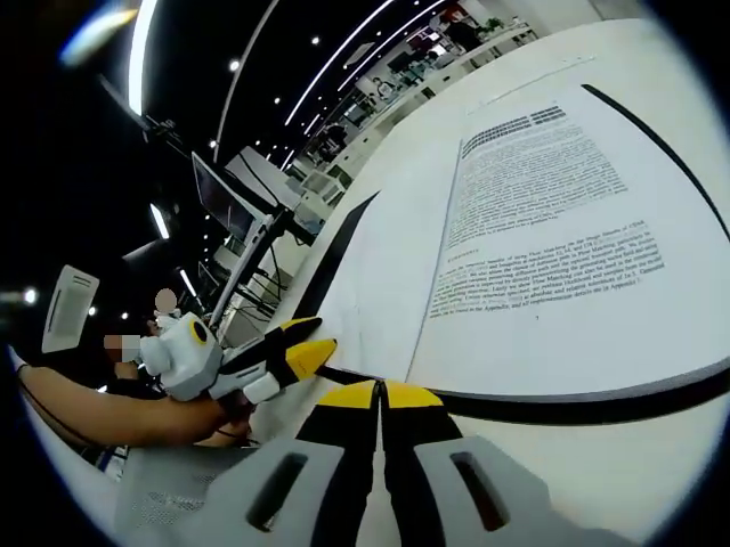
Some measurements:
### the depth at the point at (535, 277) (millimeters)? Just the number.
96

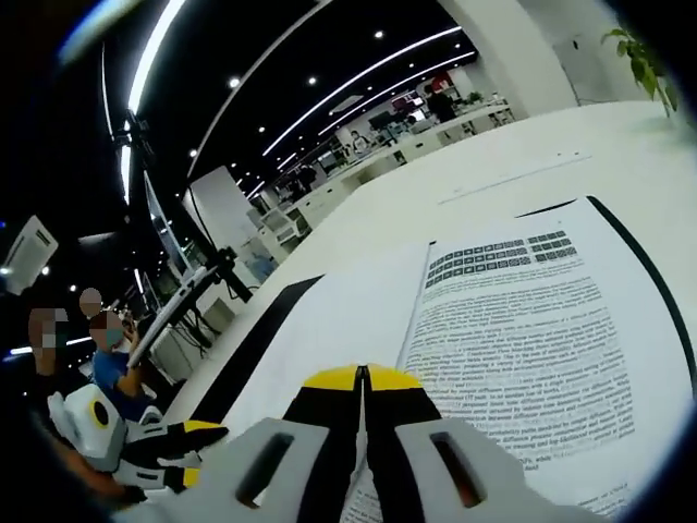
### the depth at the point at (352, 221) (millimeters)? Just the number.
547

